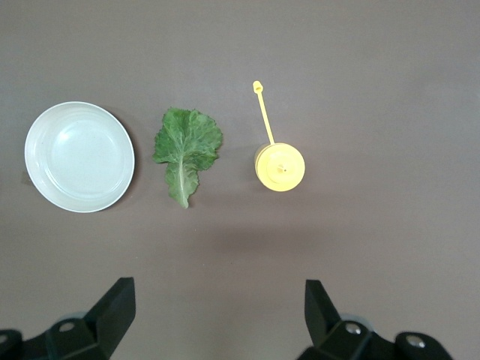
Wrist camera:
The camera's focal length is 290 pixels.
[request] Knock the yellow squeeze bottle seen at (280, 166) into the green lettuce leaf seen at (187, 152): which way does the green lettuce leaf seen at (187, 152) go on camera, left or right?
1: left
2: right
[reply] 1
[request] Packing a shelf left to right in the order shown in the photo, does the green lettuce leaf seen at (187, 152) go in before or after the yellow squeeze bottle seen at (280, 166)?
1: after
2: before
[reply] 2
